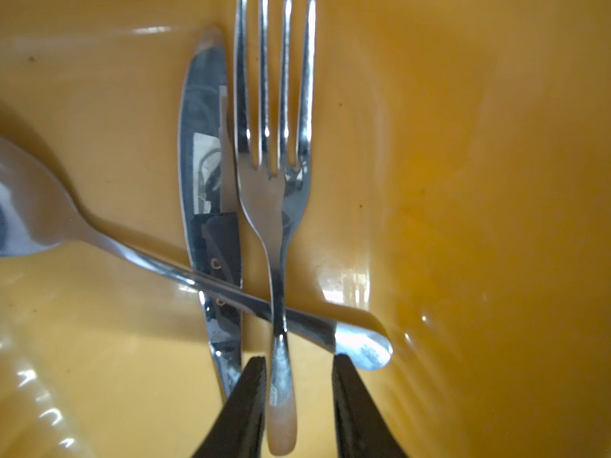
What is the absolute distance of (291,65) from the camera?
0.071 metres

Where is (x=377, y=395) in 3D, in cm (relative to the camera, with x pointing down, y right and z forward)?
(7.3, 3.3, 12.3)

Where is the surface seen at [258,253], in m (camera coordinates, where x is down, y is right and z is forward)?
(0.008, -0.016, 0.087)

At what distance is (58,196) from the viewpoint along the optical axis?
0.070 m

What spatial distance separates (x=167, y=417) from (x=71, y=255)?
0.253 feet

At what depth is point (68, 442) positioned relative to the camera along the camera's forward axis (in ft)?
0.332

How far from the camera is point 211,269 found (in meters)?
0.085

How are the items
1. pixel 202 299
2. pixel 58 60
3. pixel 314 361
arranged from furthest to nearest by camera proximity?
pixel 314 361 > pixel 202 299 > pixel 58 60

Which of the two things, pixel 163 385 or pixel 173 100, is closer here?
pixel 173 100

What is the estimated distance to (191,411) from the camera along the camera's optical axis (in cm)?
11.2

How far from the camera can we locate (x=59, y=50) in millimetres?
61

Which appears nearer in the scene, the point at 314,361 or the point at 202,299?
the point at 202,299

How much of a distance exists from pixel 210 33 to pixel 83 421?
14.4 cm

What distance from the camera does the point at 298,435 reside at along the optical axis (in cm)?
12.5

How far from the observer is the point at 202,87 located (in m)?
0.068

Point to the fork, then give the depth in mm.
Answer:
[272, 189], 81 mm

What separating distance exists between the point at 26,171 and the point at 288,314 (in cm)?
8.5

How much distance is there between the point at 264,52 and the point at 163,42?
0.085 feet
